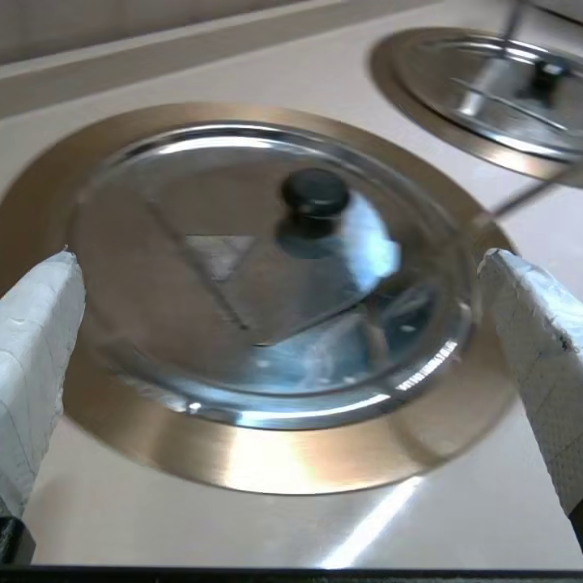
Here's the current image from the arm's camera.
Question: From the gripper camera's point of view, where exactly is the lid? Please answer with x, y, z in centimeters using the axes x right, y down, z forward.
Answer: 1.5, 1.1, 26.4

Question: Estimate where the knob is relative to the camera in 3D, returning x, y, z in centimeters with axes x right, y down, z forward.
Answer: 4.4, -6.3, 30.1

